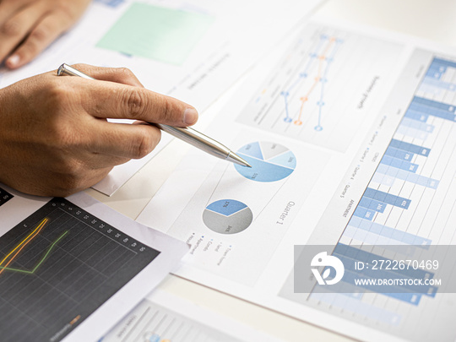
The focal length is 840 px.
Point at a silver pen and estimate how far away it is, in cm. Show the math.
Position in the image: (180, 131)
Opposite edges: (60, 67), (251, 166)
Size in the image = sqrt((251 - 60)**2 + (166 - 67)**2) = 215 px
Real size ~ 13.1 cm
Depth = focal length * real size / size in the image = 840 * 13.1 / 215 = 51.2 cm
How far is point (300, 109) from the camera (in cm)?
55.8
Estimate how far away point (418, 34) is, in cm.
61.3
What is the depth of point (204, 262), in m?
0.471
